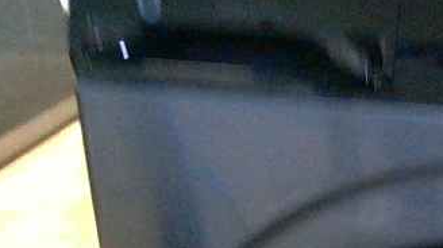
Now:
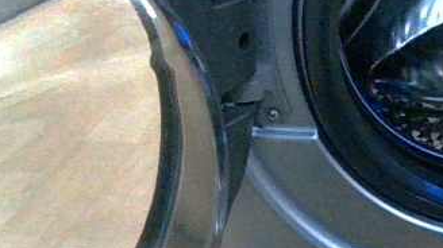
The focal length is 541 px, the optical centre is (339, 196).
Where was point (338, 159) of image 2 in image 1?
out of view
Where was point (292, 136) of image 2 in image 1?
out of view
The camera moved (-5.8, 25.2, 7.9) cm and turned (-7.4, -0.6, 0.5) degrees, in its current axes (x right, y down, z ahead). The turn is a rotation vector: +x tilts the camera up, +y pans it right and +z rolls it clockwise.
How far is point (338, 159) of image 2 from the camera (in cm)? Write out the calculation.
Same point in image 1: out of view, so can't triangulate
Depth by eye ≈ 48.8 cm
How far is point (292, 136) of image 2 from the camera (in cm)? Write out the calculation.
Same point in image 1: out of view, so can't triangulate
Depth by eye ≈ 46.2 cm
